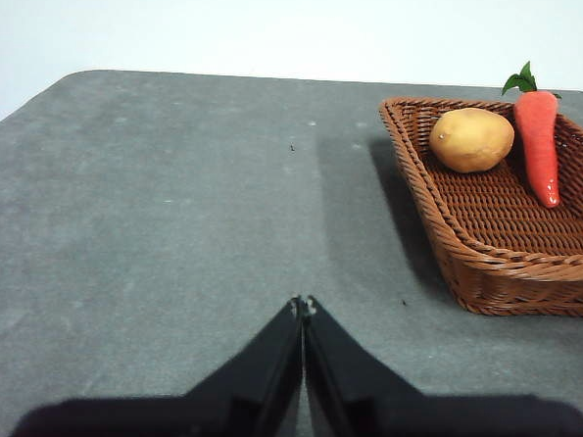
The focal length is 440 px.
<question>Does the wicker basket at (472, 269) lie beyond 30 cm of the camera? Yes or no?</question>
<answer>no</answer>
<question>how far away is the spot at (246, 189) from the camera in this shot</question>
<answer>about 41.6 cm</answer>
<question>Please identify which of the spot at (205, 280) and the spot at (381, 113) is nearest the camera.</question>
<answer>the spot at (205, 280)</answer>
